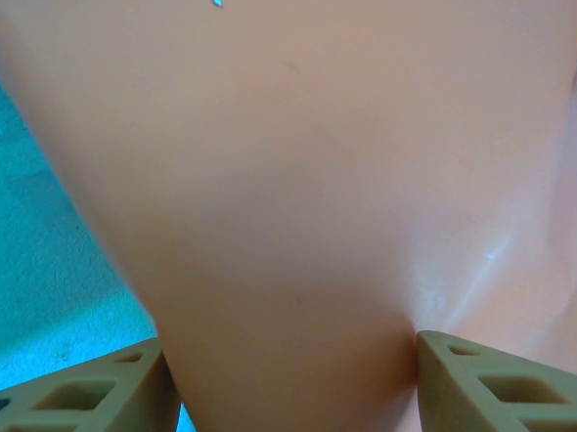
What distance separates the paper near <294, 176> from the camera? Around 9 centimeters.
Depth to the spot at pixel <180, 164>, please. It's roughly 8 centimeters from the lens.
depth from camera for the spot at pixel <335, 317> The depth is 9 centimeters.
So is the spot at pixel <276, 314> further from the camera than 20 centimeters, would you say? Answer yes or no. no
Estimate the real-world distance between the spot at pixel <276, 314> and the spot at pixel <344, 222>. Approximately 3 centimeters.
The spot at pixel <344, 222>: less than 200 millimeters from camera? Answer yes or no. yes
